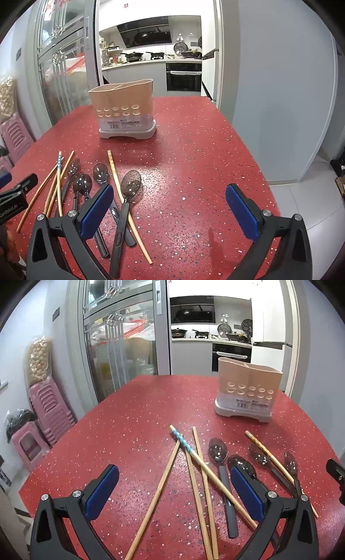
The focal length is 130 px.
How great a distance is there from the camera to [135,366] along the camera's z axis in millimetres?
771

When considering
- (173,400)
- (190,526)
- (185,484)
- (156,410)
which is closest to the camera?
(190,526)

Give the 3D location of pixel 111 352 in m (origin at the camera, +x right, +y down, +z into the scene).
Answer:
(-0.398, -0.477, 0.676)

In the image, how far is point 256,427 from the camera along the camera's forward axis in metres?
0.263

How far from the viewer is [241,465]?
178mm

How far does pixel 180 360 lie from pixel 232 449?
2.014 meters

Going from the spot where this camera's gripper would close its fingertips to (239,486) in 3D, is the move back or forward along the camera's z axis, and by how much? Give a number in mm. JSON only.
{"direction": "back", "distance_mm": 42}

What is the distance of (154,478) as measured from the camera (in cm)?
18.0

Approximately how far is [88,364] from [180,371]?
4.982 ft

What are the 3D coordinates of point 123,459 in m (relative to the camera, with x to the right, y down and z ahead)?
(-0.086, 0.054, 0.211)

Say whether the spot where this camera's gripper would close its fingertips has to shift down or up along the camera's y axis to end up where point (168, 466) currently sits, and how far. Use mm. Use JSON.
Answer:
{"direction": "down", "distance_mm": 23}

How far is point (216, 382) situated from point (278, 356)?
47.1 centimetres

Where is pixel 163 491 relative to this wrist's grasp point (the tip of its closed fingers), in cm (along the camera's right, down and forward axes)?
(-1.4, 5.1, 3.2)

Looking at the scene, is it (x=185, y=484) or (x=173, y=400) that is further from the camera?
(x=173, y=400)

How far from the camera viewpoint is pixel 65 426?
39.55 inches

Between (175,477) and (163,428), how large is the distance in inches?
4.85

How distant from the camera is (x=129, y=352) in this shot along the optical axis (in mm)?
700

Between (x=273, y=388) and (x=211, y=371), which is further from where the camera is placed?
(x=211, y=371)

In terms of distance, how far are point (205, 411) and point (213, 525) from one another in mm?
263

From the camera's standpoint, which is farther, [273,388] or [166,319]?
[166,319]

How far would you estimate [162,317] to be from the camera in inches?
18.84

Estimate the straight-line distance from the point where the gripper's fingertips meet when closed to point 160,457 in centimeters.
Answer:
8.7

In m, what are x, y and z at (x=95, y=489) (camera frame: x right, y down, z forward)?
(-0.051, 0.040, 0.069)

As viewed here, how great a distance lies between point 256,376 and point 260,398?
0.175 feet

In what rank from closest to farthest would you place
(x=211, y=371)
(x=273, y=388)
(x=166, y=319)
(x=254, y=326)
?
(x=273, y=388)
(x=166, y=319)
(x=254, y=326)
(x=211, y=371)

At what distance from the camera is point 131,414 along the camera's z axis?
332mm

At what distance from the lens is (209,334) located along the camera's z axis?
1.733m
